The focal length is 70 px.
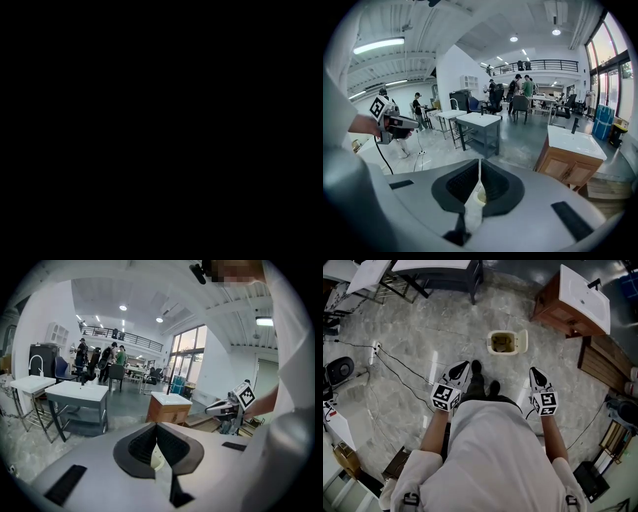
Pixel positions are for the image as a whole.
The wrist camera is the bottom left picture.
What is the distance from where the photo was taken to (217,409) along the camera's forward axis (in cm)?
21.6

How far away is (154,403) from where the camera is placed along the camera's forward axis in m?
1.098

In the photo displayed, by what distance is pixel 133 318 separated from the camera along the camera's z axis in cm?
459.2

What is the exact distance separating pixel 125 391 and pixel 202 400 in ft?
10.291

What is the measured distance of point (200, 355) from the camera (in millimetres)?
3651

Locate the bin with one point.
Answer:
[156,459]

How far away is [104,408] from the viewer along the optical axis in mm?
955

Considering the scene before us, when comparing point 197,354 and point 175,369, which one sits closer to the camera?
point 197,354

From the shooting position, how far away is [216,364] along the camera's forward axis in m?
2.565

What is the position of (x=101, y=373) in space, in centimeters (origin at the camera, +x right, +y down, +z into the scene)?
(-209.7, -47.5, 244.7)

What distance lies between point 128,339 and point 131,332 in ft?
2.076

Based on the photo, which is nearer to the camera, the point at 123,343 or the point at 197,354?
the point at 197,354

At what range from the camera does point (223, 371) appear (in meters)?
2.277

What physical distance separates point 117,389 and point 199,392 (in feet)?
11.141

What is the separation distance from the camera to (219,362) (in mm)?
2447

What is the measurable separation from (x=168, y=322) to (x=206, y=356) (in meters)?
4.434

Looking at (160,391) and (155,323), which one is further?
(155,323)

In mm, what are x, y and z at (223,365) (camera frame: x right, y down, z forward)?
(2682, -831, 2316)
